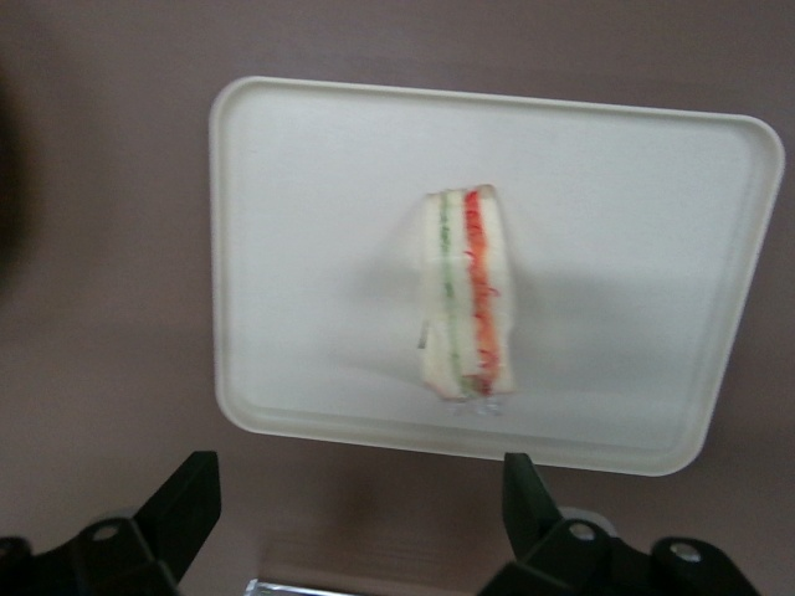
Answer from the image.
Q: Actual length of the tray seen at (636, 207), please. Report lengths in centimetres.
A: Around 38.6 centimetres, longest side.
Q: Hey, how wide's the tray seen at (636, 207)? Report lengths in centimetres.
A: Maybe 26.9 centimetres.
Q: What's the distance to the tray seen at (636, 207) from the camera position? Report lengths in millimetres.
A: It's 329 millimetres away.
